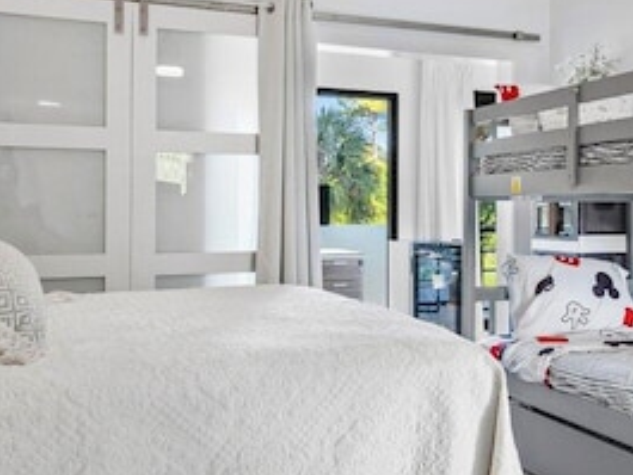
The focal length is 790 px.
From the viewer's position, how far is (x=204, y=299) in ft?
8.69

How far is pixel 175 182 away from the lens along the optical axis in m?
4.14

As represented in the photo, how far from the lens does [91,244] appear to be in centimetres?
402

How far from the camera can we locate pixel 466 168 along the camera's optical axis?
380cm

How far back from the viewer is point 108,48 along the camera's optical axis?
3.99 meters

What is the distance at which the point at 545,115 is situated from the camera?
332 centimetres

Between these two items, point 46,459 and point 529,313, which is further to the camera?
point 529,313

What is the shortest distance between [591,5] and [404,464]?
3502mm

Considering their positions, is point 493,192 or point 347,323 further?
point 493,192

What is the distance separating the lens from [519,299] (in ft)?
11.9

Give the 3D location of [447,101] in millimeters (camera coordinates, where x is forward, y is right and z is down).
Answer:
(4577, 780, -799)

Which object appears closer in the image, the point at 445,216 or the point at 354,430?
the point at 354,430

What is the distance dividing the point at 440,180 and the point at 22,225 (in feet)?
7.26

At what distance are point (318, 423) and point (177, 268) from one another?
8.46 feet

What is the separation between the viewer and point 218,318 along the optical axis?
220 cm

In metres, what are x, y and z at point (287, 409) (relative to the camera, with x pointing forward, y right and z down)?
(1.63, -0.05, 0.35)

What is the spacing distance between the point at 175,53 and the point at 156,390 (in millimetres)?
2844

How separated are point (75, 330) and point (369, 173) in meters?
2.78

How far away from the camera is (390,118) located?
4586 millimetres

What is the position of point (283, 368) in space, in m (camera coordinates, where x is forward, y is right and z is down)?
(1.67, -0.06, 0.27)

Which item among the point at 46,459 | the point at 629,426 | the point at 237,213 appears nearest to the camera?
the point at 46,459

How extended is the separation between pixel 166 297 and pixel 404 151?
7.23ft

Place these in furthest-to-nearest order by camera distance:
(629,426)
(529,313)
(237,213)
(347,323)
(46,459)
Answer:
1. (237,213)
2. (529,313)
3. (629,426)
4. (347,323)
5. (46,459)
